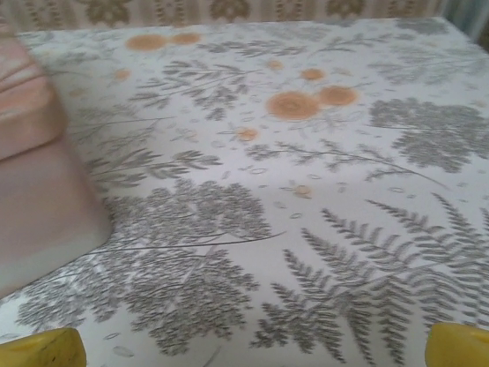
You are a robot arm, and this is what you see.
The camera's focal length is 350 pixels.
To aim the arm at the pink tin at pixel (35,213), jog it 4in left and 0in up.
